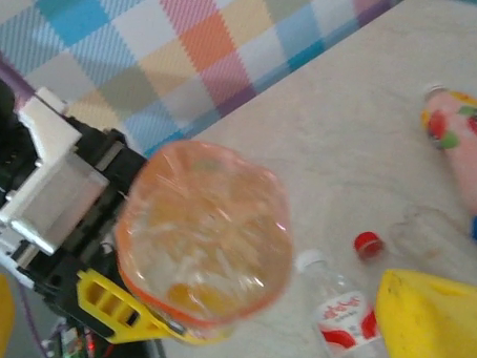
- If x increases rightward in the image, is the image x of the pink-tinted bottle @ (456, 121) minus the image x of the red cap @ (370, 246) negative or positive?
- positive
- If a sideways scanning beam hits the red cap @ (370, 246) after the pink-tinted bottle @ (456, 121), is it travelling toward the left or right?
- left
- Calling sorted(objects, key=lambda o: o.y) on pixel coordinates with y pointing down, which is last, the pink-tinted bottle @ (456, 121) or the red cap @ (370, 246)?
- the red cap
